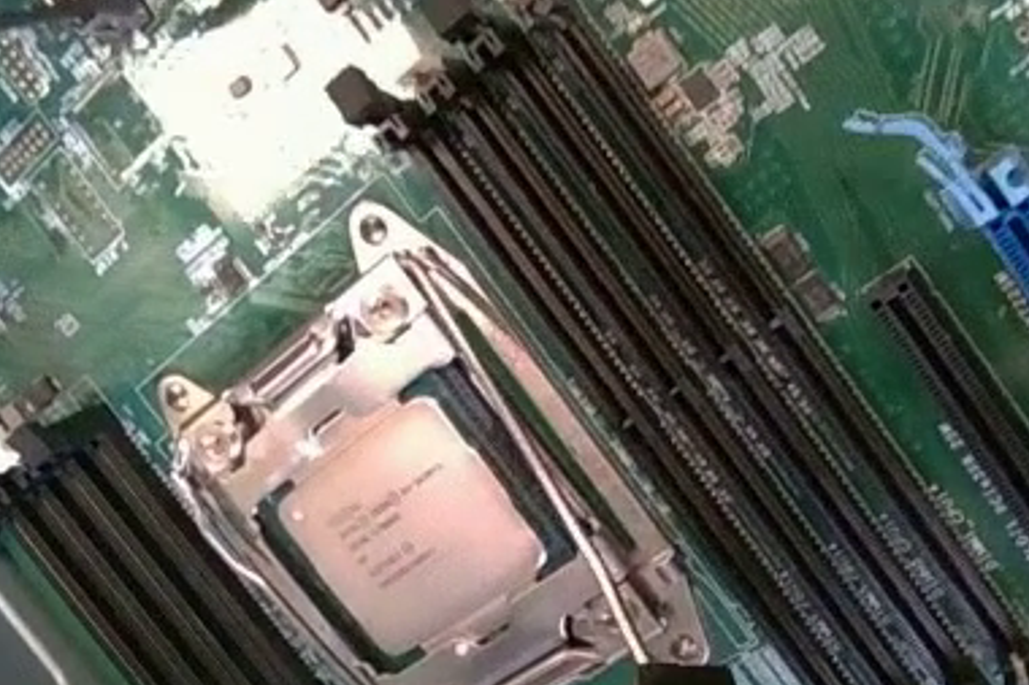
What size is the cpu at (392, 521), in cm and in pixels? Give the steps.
Actual size: about 4.3 cm
Edges: (331, 439), (467, 621)
Apparent size = sqrt((467 - 331)^2 + (621 - 439)^2) = 227 px
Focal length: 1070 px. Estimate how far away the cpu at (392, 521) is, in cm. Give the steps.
Depth = focal length * actual size / apparent size = 1070 * 4.3 / 227 = 20.3 cm
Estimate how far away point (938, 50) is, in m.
0.162
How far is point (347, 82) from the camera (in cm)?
16.6
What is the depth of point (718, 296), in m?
0.179
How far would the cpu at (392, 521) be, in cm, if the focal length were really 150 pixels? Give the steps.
Depth = focal length * actual size / apparent size = 150 * 4.3 / 227 = 2.8 cm
